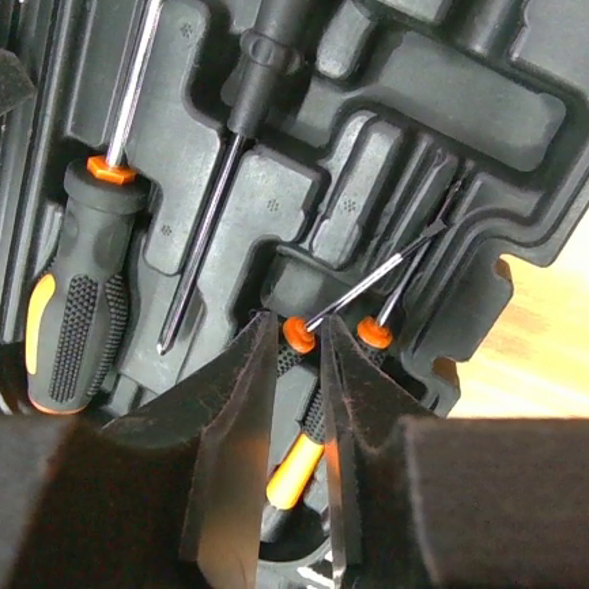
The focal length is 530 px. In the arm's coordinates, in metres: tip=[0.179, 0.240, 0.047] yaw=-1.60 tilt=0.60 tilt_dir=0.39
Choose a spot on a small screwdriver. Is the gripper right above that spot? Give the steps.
Small screwdriver: pixel (366, 283)
Going straight down, the gripper lands at: (311, 309)
Offset right in the image ≈ 0.018 m
Offset up in the image ≈ 0.012 m
Image right, in the arm's axes = (cos(yaw), sin(yaw)) = (cos(-1.60), sin(-1.60)) = (-0.029, -1.000)
Image up, in the arm's axes = (-sin(yaw), cos(yaw)) = (1.000, -0.029)
Move = offset right × image right + offset up × image up = 0.018 × (-0.029, -1.000) + 0.012 × (1.000, -0.029) = (0.011, -0.018) m
New position = tip + move = (0.179, 0.240) + (0.011, -0.018) = (0.190, 0.222) m
Length of the move = √(0.011² + (-0.018)²) = 0.021 m
Lined up (within 0.02 m)? 0.021 ≥ 0.02, so no
